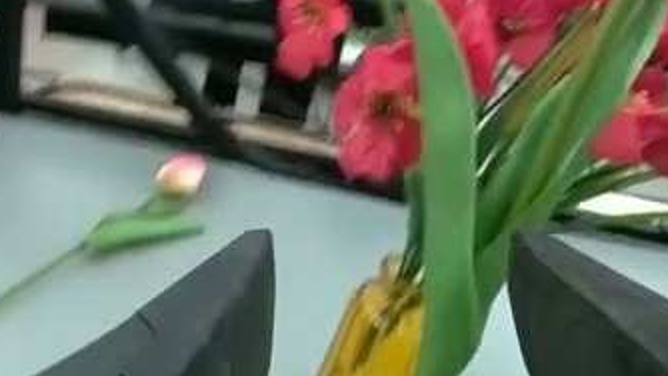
In terms of distance to the camera, between the spot at pixel (257,297) and the spot at pixel (81,145) the larger belongs to the spot at pixel (81,145).
In camera coordinates, the spot at pixel (565,3) has a depth of nineteen centimetres.
From the camera's viewpoint, the farther of the spot at pixel (299,37) and the spot at pixel (635,305) is the spot at pixel (299,37).
From where the picture was taken, the spot at pixel (289,97) is about ninety-two centimetres away.
distance from the spot at pixel (479,305) to the spot at pixel (81,145) is roughly fifty centimetres
Relative to the camera, the spot at pixel (479,305) sits at a depth of seventeen centimetres.
